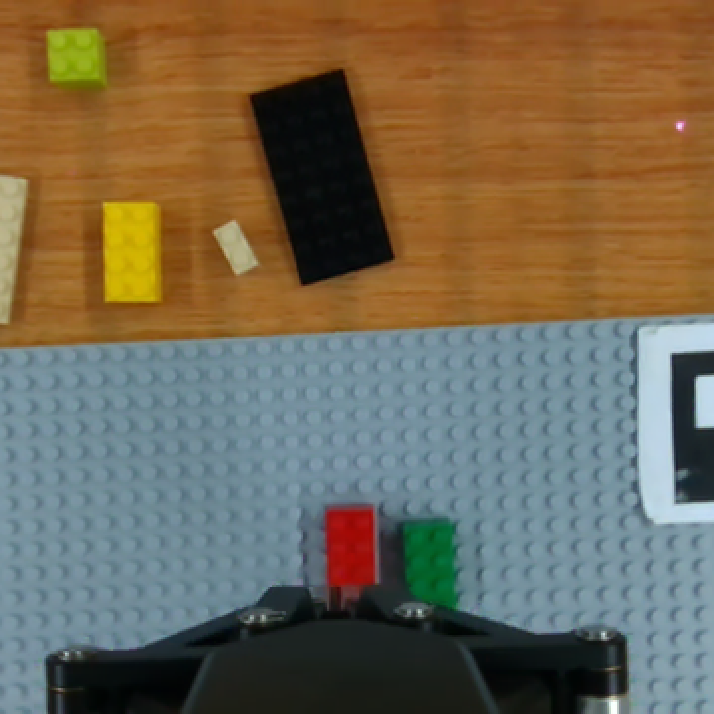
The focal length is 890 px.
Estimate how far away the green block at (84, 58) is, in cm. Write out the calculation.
Real size ≈ 1.7 cm
Edge pixels: (48, 58), (104, 58)
Apparent size = 104 - 48 = 56 px
Depth = focal length · real size / apparent size = 890 · 1.7 / 56 = 27.0 cm
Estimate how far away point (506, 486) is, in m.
0.30
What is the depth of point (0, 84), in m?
0.30
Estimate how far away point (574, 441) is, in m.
0.30
